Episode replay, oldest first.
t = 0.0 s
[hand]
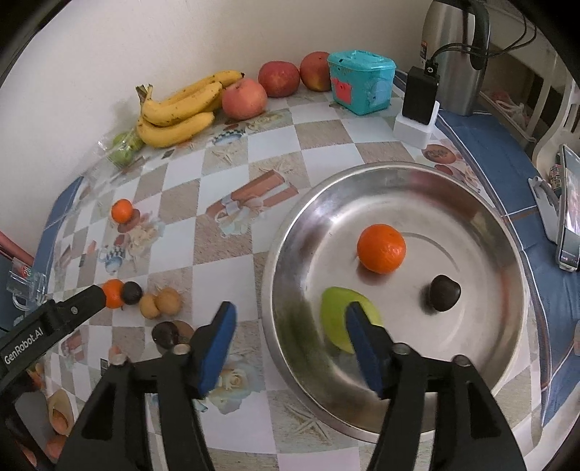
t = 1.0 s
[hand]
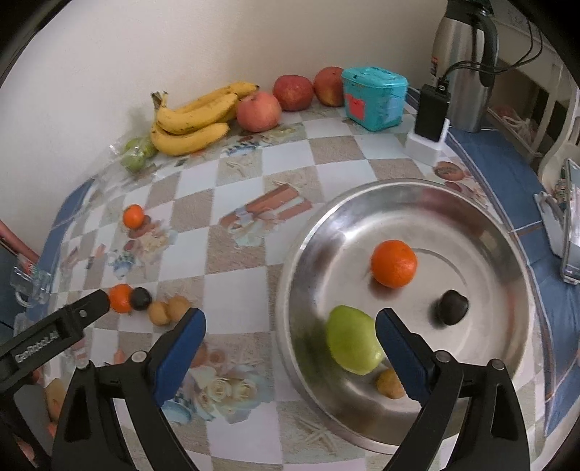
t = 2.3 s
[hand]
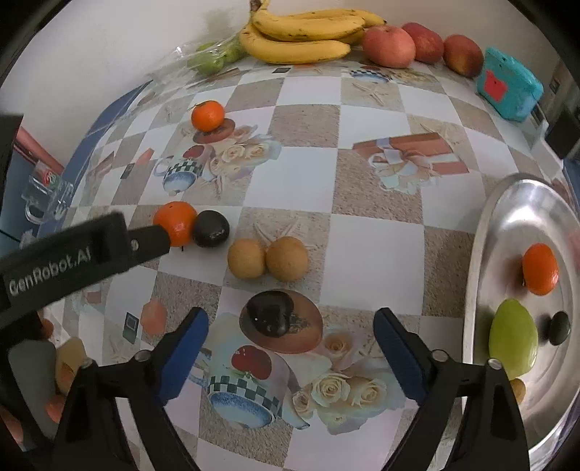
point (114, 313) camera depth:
160 mm
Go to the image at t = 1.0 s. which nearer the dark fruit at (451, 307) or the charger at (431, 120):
the dark fruit
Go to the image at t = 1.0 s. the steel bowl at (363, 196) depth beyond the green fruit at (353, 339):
57 mm
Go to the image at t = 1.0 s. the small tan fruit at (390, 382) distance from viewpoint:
125 mm
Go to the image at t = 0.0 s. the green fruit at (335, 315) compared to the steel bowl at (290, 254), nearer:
the green fruit
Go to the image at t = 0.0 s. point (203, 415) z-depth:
148 mm
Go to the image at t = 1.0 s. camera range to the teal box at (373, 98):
234 mm
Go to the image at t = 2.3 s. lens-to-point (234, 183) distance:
176 mm
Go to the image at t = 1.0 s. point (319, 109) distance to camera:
342 mm
